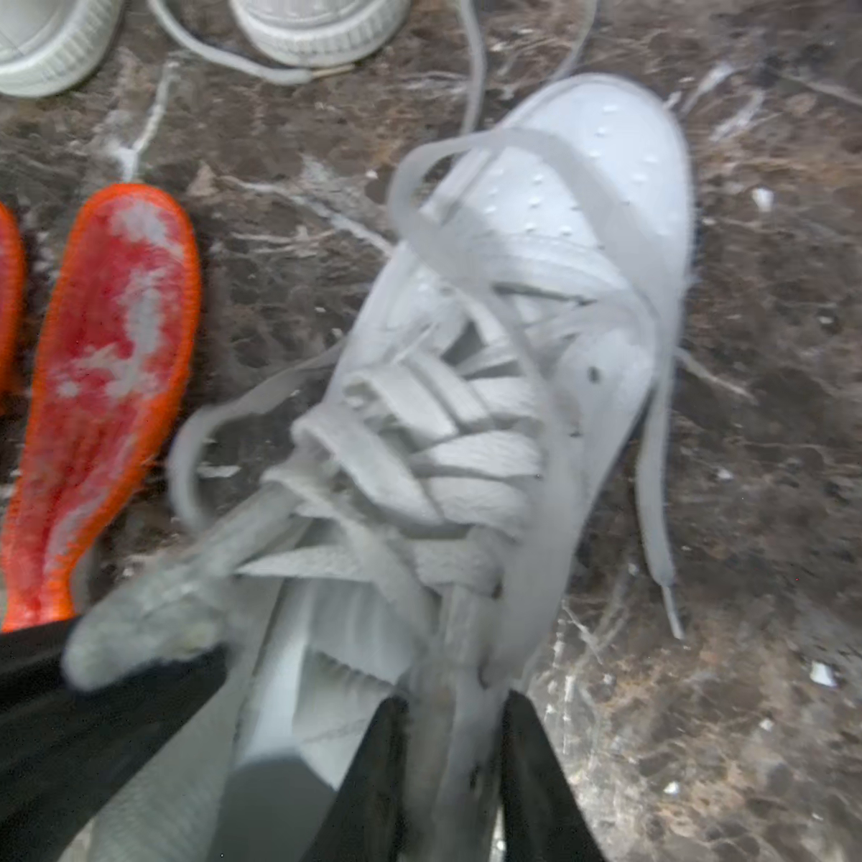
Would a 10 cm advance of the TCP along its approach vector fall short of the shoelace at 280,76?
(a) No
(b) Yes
(b) Yes
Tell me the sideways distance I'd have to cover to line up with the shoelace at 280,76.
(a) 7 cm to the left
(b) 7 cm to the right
(a) 7 cm to the left
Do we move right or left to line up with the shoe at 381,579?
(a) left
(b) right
(a) left
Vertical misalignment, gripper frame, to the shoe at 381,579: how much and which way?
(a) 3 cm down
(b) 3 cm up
(b) 3 cm up
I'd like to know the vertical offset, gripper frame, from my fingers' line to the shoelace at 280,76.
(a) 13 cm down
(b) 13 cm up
(b) 13 cm up
